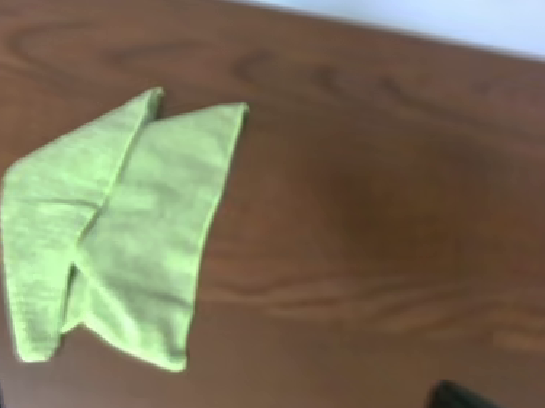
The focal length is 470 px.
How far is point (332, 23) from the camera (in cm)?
54.5
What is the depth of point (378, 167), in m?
0.500
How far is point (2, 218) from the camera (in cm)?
43.8
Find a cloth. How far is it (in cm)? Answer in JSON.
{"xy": [112, 195], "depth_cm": 45.0}
